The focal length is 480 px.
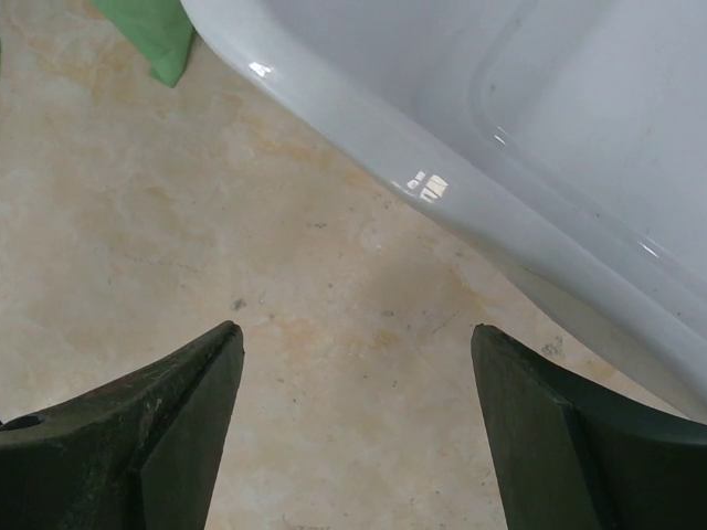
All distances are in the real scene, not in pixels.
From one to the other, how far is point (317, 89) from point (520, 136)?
162 millimetres

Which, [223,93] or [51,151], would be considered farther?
[51,151]

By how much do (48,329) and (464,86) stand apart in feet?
0.933

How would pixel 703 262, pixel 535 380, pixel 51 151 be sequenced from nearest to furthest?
pixel 535 380
pixel 703 262
pixel 51 151

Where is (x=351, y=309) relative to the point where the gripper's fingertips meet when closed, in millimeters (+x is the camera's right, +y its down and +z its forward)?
(-3, 3, 113)

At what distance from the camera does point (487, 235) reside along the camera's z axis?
0.105 m

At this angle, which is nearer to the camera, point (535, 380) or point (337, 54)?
point (535, 380)

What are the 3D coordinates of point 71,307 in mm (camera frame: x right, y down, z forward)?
(-172, 26, 296)

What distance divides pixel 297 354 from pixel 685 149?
225 millimetres

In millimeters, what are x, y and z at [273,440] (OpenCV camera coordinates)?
(-45, 99, 272)

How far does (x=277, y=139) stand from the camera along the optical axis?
269 millimetres

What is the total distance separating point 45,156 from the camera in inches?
11.73

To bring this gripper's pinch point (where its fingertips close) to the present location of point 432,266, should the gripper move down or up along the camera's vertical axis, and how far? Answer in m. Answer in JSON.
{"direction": "up", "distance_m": 0.021}

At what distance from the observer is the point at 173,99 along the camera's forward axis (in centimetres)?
28.1

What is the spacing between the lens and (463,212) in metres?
0.105

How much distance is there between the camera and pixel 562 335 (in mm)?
240

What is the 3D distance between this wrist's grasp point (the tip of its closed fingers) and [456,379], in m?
0.121

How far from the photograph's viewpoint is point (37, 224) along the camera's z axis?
30.0 cm

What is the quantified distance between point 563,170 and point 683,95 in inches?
2.59

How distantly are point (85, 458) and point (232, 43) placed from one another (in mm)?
93

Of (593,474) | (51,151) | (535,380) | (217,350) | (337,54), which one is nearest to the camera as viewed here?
(593,474)

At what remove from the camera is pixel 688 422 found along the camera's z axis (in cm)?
7.3

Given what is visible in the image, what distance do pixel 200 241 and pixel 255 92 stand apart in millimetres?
90

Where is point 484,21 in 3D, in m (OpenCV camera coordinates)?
(0.067, -0.125, 0.241)

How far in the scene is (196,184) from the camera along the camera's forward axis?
279mm

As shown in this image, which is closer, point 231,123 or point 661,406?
point 661,406

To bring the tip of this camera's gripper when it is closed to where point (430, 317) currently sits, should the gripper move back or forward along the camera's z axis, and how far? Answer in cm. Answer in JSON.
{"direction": "forward", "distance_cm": 10.4}
